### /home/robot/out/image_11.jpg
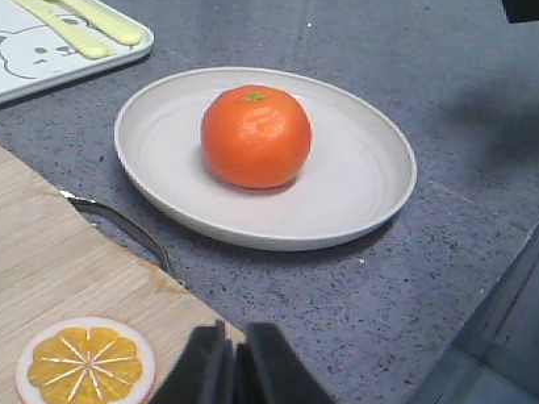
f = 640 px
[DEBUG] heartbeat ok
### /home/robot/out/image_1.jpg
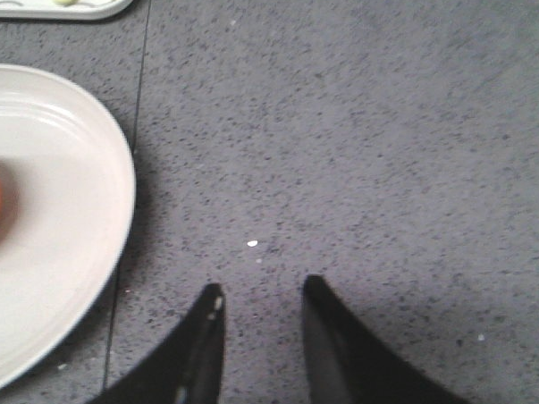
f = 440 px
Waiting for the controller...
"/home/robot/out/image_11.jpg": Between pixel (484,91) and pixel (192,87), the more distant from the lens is pixel (484,91).
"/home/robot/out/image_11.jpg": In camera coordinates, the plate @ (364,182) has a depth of 44.3 cm.
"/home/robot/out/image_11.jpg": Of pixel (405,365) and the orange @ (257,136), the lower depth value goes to pixel (405,365).
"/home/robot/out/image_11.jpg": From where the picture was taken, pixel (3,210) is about 34.4 cm away.
